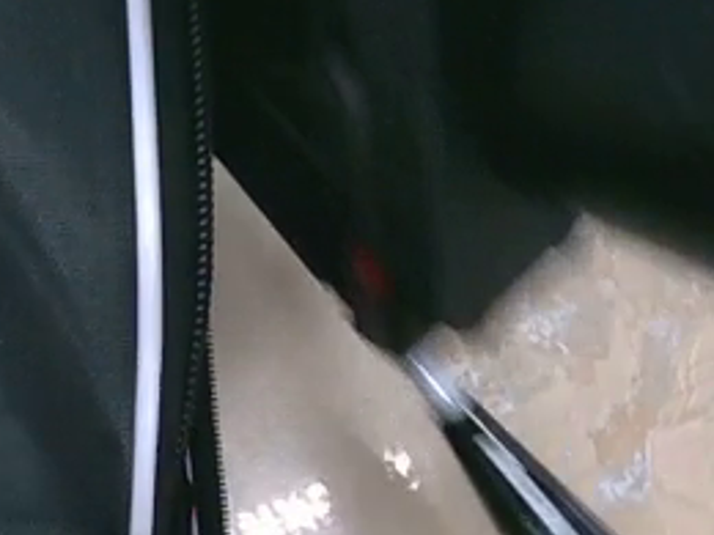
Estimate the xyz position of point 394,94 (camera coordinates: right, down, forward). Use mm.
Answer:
(4, -21, 135)

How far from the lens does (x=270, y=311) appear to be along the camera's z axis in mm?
264

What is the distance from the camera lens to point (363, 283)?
0.516 ft

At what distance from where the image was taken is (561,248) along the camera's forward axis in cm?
15.6

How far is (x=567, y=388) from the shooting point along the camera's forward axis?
0.295m

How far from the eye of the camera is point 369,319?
160 millimetres

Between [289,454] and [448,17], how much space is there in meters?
0.159

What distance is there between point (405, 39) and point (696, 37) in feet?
0.110

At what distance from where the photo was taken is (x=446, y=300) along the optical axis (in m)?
0.146

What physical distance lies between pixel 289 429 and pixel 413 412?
0.110 ft

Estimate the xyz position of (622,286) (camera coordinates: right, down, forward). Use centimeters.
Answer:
(7.0, 0.6, 30.4)

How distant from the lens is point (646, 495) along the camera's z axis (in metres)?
0.302

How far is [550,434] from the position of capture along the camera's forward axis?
29.2cm

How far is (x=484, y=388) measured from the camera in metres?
0.285

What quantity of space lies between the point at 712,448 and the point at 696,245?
21.0cm

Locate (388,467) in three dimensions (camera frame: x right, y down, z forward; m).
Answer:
(0.008, 0.051, 0.273)

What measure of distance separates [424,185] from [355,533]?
0.500 feet
